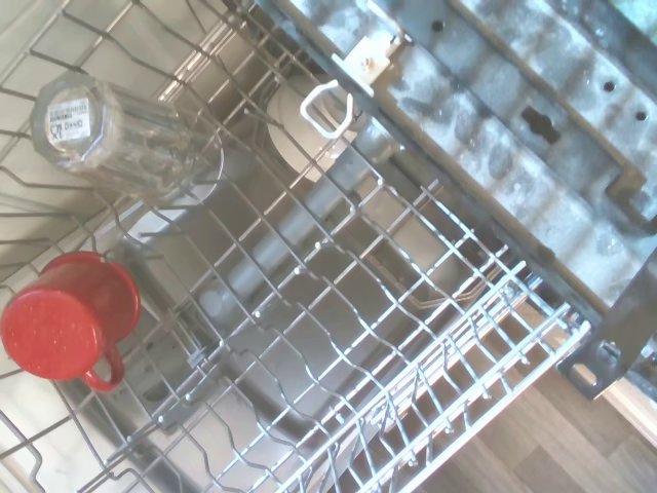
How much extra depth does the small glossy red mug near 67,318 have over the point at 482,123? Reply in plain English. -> 0.198 metres behind.
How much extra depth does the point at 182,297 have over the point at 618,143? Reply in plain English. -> 0.295 metres behind.
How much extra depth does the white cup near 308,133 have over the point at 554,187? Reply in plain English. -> 0.250 metres behind.
